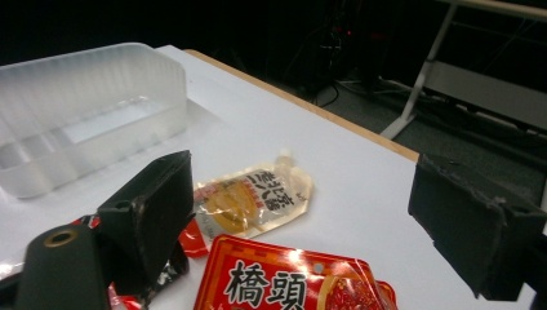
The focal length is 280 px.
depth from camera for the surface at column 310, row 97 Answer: 71.0 inches
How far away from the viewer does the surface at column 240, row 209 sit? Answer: 11.4 inches
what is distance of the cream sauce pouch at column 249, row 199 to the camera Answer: 11.9 inches
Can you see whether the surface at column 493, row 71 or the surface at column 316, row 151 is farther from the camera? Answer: The surface at column 493, row 71
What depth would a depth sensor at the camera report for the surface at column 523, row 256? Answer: 2.5 inches
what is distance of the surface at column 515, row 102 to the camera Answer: 52.7 inches
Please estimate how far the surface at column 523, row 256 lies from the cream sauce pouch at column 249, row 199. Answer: 10.0 inches
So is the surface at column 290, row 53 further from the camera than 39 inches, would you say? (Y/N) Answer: Y
